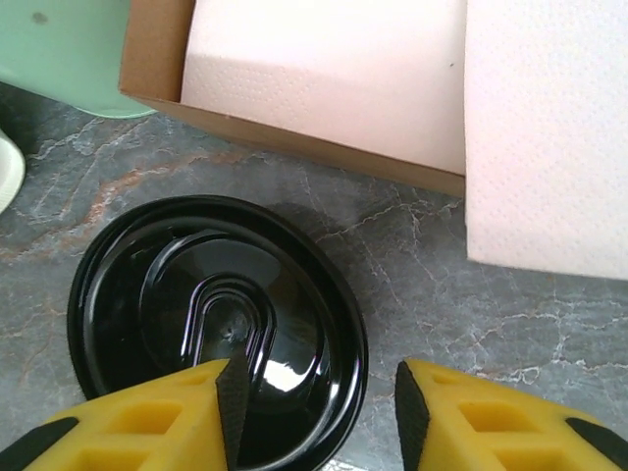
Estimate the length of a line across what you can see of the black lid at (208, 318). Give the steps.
Physical size ≈ 9.3 cm
Edge pixels: (82, 259), (364, 393)
Size in pixels = sqrt((364 - 82)^2 + (393 - 259)^2) = 312 px
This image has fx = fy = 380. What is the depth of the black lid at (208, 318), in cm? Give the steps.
Distance from the camera = focal length * physical size / size in pixels = 380 * 9.3 / 312 = 11.3 cm
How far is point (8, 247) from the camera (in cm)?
16.9
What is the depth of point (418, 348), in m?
0.137
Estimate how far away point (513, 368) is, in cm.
13.1
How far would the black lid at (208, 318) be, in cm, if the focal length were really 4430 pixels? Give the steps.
Distance from the camera = focal length * physical size / size in pixels = 4430 * 9.3 / 312 = 132.0 cm
